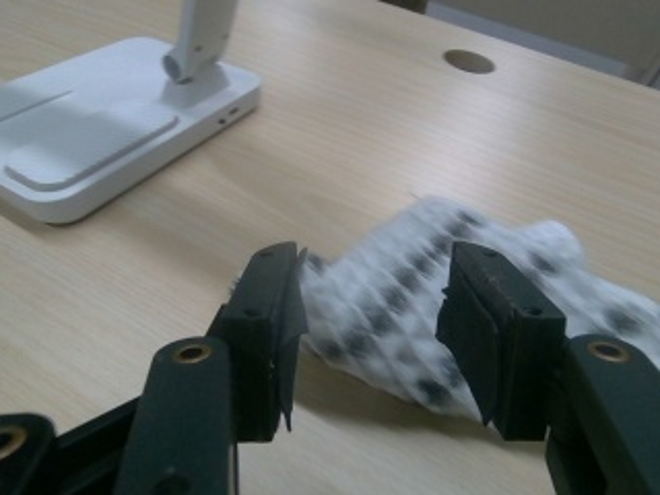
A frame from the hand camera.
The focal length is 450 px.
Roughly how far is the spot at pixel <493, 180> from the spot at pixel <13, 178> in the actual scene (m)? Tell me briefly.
That's roughly 0.269 m.

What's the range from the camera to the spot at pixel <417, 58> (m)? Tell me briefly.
It's about 0.410 m away.

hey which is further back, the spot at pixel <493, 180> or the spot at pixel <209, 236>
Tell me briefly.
The spot at pixel <493, 180> is deeper.

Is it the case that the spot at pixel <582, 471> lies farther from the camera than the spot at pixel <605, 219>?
No.

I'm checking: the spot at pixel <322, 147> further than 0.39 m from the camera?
No.

